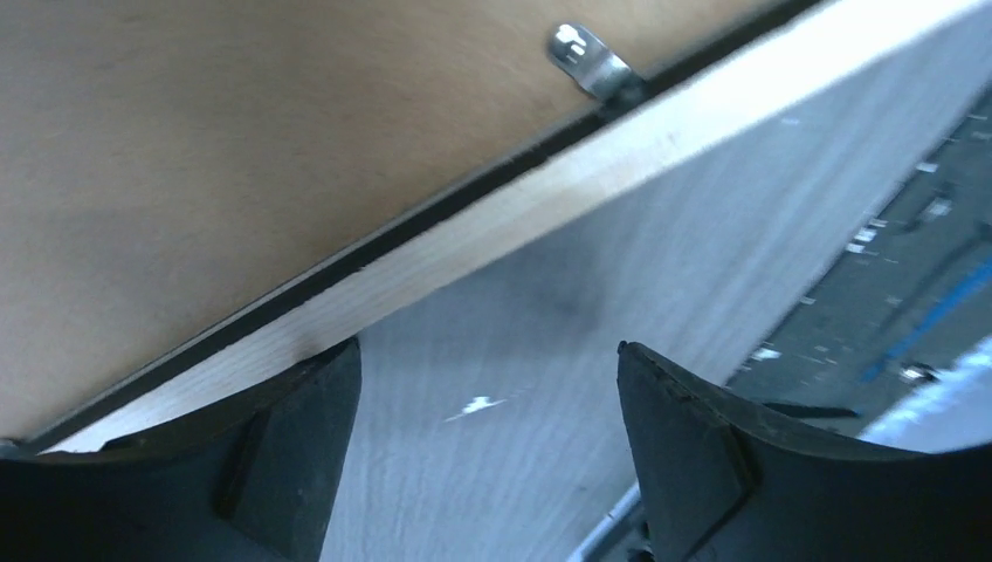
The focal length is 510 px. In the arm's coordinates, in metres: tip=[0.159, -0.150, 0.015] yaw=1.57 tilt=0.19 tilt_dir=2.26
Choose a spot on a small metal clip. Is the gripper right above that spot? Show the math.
Small metal clip: at (584, 57)
Spot straight below the gripper: (484, 330)
Offset right in the picture: about 0.019 m
Offset up in the picture: about 0.082 m
Picture right, in the arm's axes = (cos(yaw), sin(yaw)) = (cos(1.57), sin(1.57)) = (0.001, 1.000)
Picture up, in the arm's axes = (-sin(yaw), cos(yaw)) = (-1.000, 0.001)
Move = offset right * picture right + offset up * picture up = 0.019 * (0.001, 1.000) + 0.082 * (-1.000, 0.001) = (-0.082, 0.019) m
New position = tip + move = (0.159, -0.150) + (-0.082, 0.019) = (0.077, -0.131) m
Length of the move = sqrt((-0.082)^2 + 0.019^2) = 0.084 m
Lined up (within 0.02 m)? 0.084 >= 0.02, so no
